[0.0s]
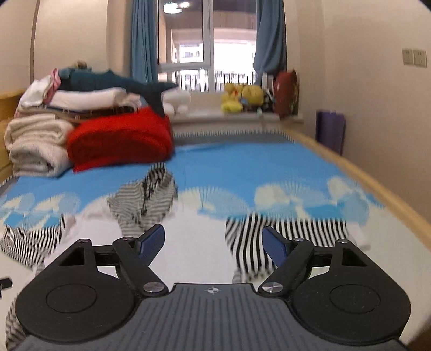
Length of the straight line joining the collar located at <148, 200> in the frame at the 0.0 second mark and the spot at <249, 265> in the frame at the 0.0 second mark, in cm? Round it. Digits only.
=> 39
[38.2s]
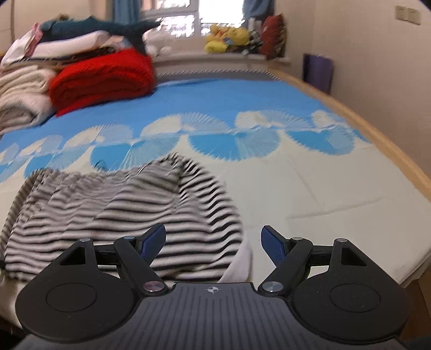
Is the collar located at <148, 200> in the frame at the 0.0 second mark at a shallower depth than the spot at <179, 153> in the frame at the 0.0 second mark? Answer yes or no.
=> yes
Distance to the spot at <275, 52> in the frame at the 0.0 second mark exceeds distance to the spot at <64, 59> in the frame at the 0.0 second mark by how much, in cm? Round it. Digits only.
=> 62
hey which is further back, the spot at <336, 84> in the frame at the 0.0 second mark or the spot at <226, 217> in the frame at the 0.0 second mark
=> spot at <336, 84> in the frame at the 0.0 second mark
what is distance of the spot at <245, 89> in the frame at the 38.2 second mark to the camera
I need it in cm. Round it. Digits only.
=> 93
